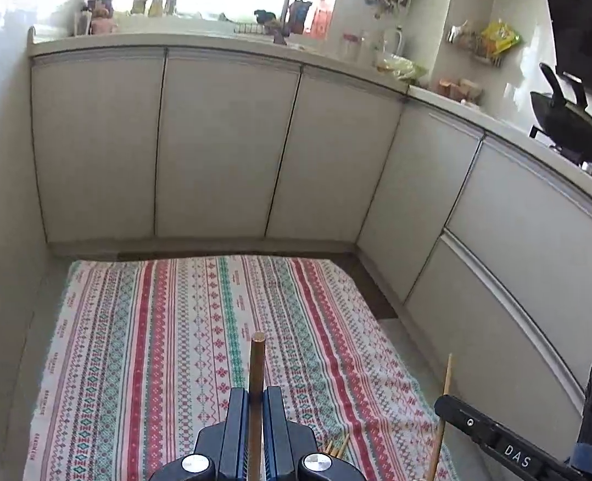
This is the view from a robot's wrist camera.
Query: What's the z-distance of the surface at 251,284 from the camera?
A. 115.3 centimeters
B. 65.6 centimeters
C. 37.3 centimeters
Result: B
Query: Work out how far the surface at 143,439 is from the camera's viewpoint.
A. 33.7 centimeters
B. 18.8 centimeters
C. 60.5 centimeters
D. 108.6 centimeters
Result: A
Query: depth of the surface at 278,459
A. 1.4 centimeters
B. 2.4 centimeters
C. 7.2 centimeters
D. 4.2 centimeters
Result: C
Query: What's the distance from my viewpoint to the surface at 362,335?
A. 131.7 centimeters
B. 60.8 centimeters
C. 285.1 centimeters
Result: B
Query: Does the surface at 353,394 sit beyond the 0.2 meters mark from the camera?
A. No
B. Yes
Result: B
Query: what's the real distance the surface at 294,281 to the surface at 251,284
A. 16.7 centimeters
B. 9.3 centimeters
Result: B
